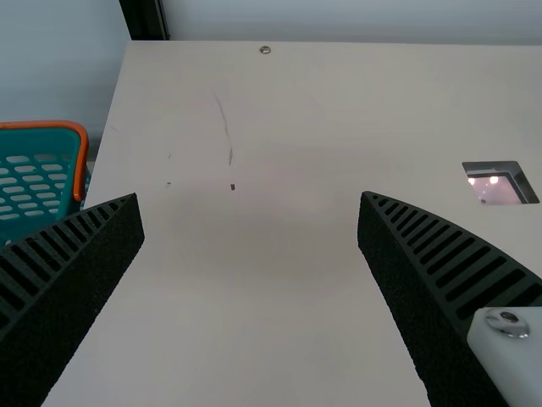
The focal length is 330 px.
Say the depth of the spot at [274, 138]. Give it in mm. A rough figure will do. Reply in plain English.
The camera is 335 mm from the spot at [274, 138].
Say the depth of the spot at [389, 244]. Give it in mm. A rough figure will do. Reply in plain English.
The camera is 101 mm from the spot at [389, 244].
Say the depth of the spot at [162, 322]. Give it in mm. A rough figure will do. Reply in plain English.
The camera is 238 mm from the spot at [162, 322].
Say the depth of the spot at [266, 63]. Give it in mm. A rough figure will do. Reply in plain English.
The camera is 398 mm from the spot at [266, 63].
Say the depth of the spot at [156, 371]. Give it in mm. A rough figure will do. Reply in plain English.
The camera is 221 mm from the spot at [156, 371].
